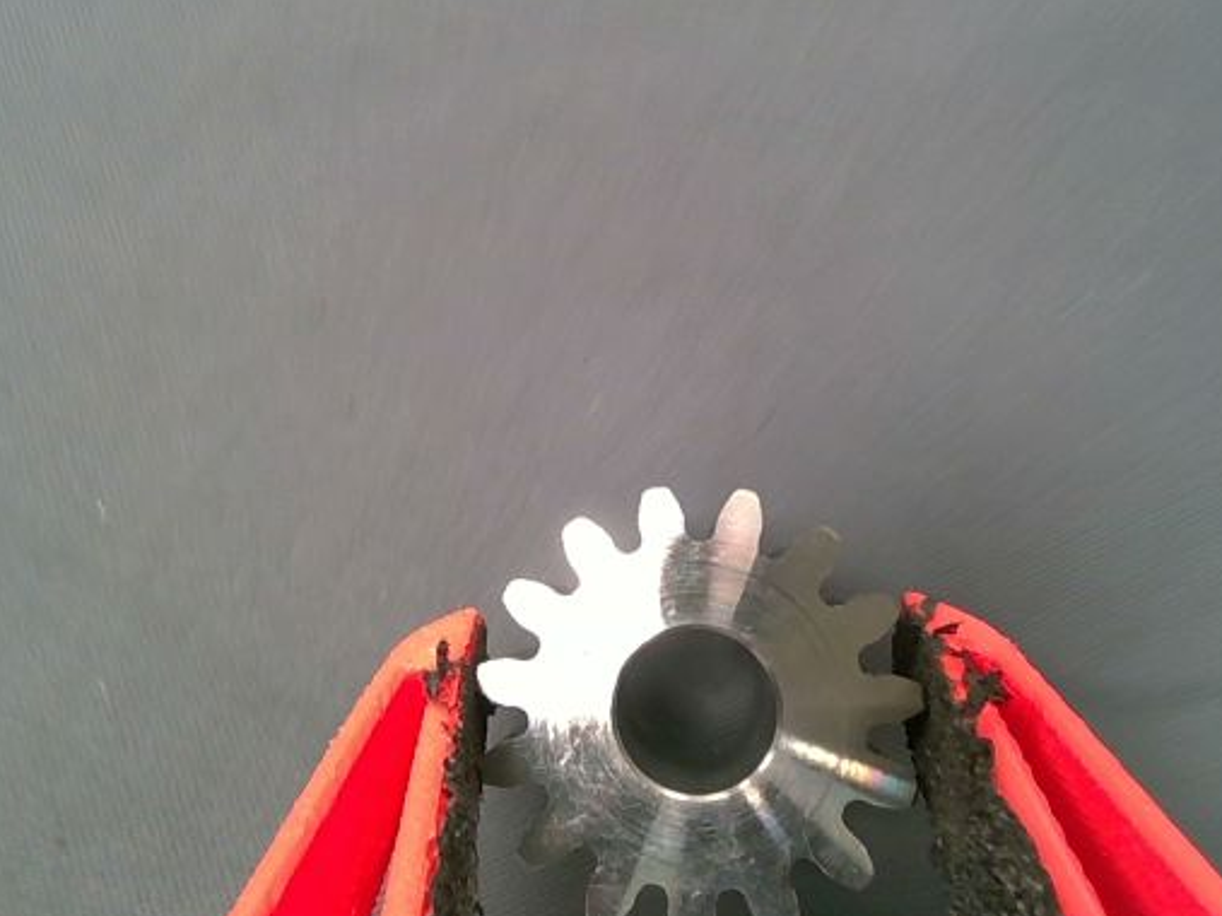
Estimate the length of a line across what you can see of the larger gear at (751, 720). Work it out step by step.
Actual size ~ 3.3 cm
Edges: (529, 720), (893, 720)
Apparent size = 893 - 529 = 364 px
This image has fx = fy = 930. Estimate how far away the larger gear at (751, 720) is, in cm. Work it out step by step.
Distance from the camera = focal length * actual size / apparent size = 930 * 3.3 / 364 = 8.4 cm
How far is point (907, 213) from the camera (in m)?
0.133
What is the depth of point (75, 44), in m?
0.149
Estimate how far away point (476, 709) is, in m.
0.085
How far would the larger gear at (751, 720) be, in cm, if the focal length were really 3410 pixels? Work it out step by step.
Distance from the camera = focal length * actual size / apparent size = 3410 * 3.3 / 364 = 30.9 cm
